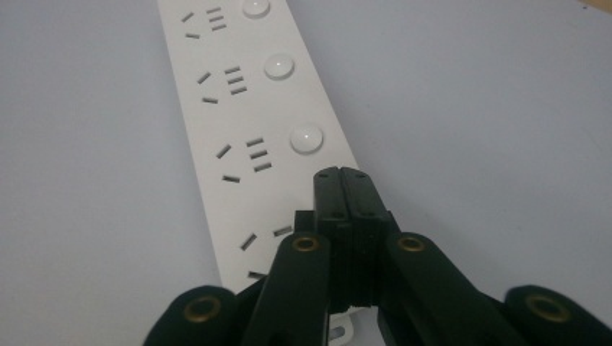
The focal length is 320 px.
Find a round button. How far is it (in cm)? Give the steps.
Pixel: (306, 134)
Endpoints: (290, 139), (322, 139)
Size in the image = 322 − 290 = 32 px
Actual size ≈ 1.4 cm
Distance = focal length × actual size ÷ size in the image = 320 × 1.4 ÷ 32 = 14.0 cm
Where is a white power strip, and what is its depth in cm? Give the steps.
Pixel: (266, 136)
Endpoints: (191, 147), (333, 114)
Size in the image = √((333 − 191)² + (147 − 114)²) = 146 px
Actual size ≈ 6.5 cm
Distance = focal length × actual size ÷ size in the image = 320 × 6.5 ÷ 146 = 14.2 cm
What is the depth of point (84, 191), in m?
0.167
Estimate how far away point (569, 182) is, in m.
0.161
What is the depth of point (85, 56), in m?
0.199
